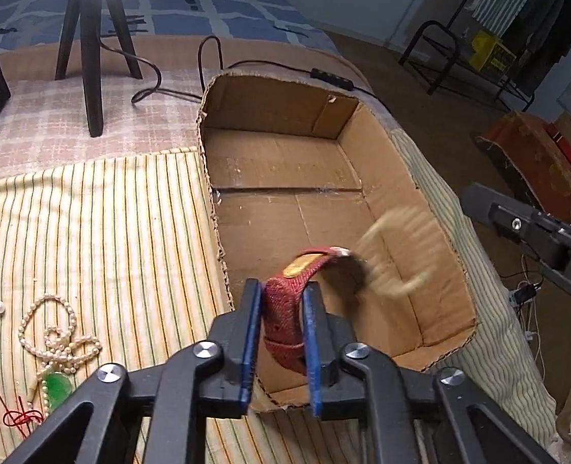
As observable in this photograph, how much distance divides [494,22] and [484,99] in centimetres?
87.0

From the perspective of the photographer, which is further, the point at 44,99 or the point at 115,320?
the point at 44,99

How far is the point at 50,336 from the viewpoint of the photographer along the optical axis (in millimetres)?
153

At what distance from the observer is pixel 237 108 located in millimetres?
282

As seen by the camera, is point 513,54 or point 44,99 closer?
point 44,99

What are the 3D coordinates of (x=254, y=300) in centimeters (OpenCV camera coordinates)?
(-1.0, 2.3, 10.4)

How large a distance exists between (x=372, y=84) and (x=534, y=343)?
1.30m

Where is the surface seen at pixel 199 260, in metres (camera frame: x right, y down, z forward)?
(-0.062, 0.021, 0.221)

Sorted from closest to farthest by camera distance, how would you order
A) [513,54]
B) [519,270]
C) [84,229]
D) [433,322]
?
[84,229], [433,322], [519,270], [513,54]

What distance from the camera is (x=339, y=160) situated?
1.068 feet

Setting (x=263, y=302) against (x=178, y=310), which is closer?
(x=263, y=302)

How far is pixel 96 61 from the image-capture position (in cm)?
22.1

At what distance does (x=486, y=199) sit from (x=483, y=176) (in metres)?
1.39

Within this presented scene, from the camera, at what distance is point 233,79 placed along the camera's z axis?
25.5 cm

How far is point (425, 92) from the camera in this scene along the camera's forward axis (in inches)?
60.76

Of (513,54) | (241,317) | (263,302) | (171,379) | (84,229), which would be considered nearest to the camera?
(171,379)

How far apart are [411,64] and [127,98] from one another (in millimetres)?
1984

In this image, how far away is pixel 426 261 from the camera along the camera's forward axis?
245 millimetres

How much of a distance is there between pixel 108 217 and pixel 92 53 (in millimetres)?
157

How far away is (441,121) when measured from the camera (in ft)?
4.60

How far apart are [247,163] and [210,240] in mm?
84

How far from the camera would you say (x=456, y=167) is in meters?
1.18

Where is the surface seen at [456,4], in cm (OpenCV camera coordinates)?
(123.3, -158.0, 153.9)
